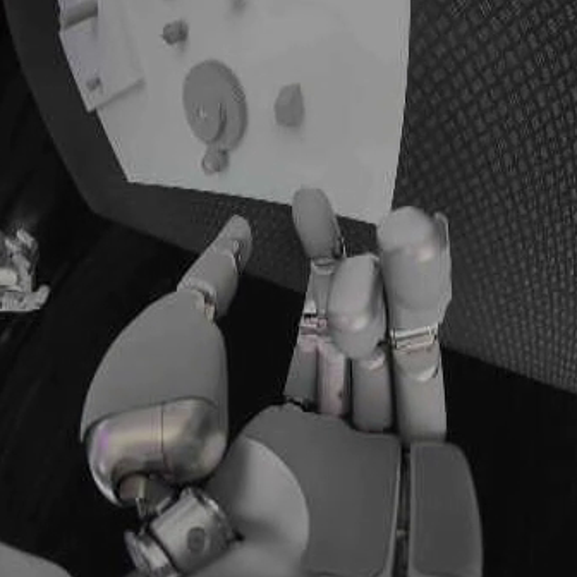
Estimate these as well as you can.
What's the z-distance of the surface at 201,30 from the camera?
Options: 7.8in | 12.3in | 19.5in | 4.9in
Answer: 4.9in
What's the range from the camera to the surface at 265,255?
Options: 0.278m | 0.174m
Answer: 0.278m
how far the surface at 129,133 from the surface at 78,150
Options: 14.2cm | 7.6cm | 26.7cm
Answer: 26.7cm
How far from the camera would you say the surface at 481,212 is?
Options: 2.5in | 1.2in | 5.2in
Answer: 5.2in
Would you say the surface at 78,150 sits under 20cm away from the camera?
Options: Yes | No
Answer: No
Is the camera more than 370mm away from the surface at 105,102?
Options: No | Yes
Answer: No
